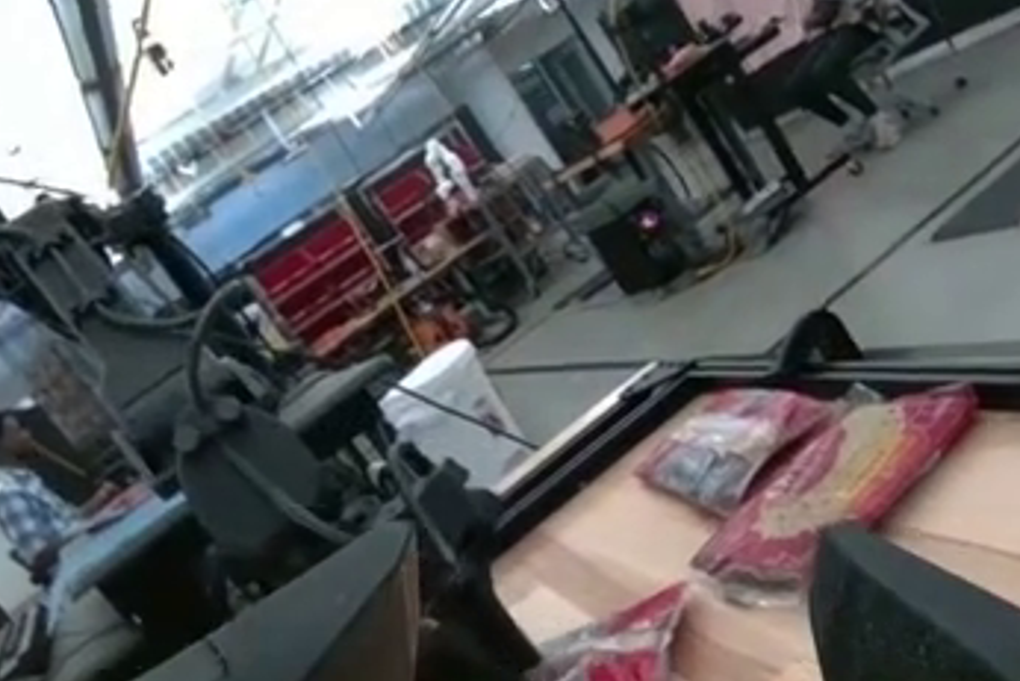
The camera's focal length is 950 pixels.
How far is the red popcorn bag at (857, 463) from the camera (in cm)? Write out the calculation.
Physical size: about 17.9 cm
Opposite edges: (726, 595), (932, 389)
Apparent size = sqrt((932 - 726)^2 + (595 - 389)^2) = 291 px
Depth = focal length * physical size / apparent size = 950 * 17.9 / 291 = 58.4 cm
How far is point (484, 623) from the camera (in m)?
0.539
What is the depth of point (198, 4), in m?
4.912
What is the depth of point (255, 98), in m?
5.084
